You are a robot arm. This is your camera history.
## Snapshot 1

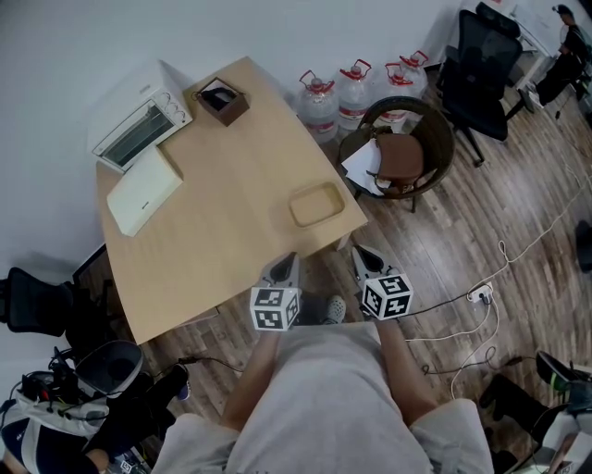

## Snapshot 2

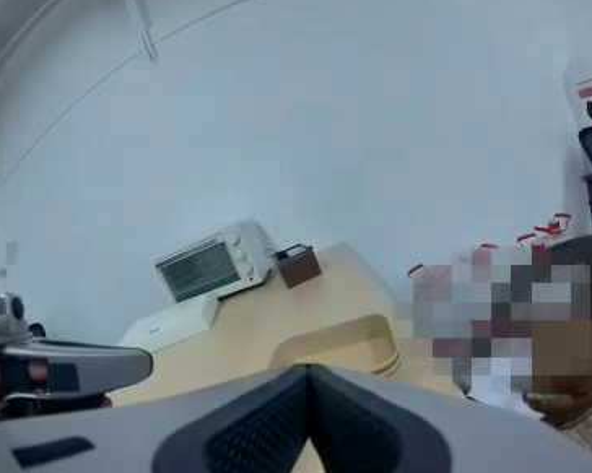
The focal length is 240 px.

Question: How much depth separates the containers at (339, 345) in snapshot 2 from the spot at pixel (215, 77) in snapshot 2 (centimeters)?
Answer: 72.7 cm

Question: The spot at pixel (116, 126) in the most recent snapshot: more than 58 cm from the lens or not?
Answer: Yep

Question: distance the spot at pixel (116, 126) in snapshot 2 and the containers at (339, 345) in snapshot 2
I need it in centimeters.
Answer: 153.8 cm

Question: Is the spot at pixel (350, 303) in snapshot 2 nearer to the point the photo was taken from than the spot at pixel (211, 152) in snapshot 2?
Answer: Yep

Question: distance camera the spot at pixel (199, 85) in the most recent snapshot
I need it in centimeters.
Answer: 108.9 cm

